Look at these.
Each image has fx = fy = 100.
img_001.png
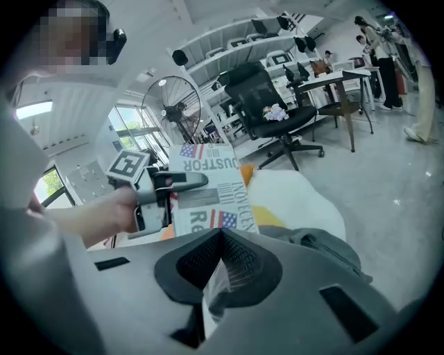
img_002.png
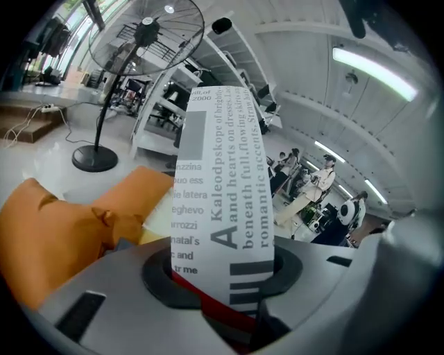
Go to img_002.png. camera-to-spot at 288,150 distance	454 cm
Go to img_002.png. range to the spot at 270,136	485 cm
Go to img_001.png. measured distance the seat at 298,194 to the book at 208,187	35 cm
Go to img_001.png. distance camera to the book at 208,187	22 cm
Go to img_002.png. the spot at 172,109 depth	91 cm
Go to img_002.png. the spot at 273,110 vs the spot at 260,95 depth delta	27 cm
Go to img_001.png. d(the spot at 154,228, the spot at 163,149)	679 cm
